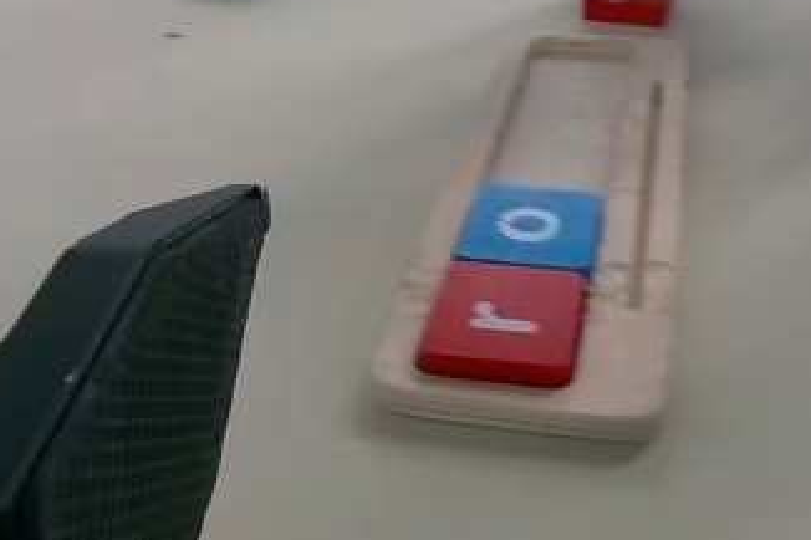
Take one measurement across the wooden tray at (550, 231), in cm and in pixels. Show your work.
Actual size ≈ 6.3 cm
Edge pixels: (430, 220), (677, 244)
Apparent size = sqrt((677 - 430)^2 + (244 - 220)^2) = 248 px
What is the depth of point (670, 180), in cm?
27.1
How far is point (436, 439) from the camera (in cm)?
21.3
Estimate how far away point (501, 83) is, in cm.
31.5
